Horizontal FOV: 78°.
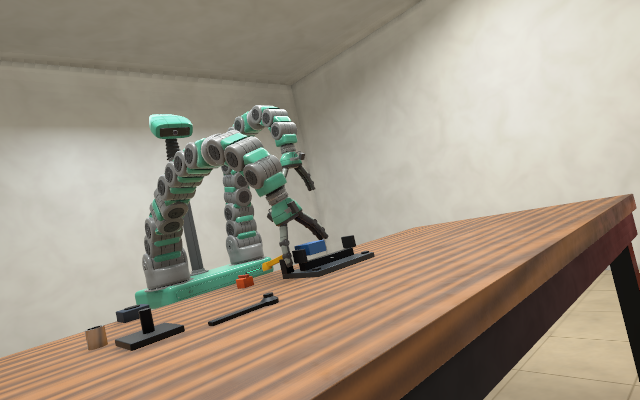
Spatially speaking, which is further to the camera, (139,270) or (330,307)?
(139,270)

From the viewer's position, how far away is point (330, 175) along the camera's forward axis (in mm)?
5792

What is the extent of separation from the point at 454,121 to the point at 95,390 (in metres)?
4.35

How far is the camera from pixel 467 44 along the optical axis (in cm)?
409.9

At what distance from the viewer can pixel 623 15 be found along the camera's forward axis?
3169 mm

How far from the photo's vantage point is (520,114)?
381.8 centimetres

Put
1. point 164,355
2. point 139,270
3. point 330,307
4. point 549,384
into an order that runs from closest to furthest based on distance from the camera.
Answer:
1. point 164,355
2. point 330,307
3. point 549,384
4. point 139,270

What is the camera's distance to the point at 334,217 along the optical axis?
584.6cm

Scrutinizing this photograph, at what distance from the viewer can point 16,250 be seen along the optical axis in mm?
3573

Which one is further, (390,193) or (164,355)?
(390,193)

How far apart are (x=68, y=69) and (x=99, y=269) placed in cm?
209.8

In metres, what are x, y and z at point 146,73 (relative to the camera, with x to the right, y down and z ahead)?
(-2.042, -1.489, 4.671)

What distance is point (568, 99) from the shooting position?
138.43 inches

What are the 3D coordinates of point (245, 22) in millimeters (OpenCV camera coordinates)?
(-759, -1809, 4045)

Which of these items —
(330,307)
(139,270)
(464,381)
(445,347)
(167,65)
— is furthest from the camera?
(167,65)

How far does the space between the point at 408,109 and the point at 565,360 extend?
3.27 metres

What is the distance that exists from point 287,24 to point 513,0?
2237 millimetres

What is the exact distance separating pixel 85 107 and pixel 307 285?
4246mm

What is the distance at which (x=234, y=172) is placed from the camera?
183.9 centimetres

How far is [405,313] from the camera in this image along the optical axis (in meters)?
0.50

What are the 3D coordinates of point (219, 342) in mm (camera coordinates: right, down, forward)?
(-143, 202, 563)

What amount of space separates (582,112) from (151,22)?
12.973ft
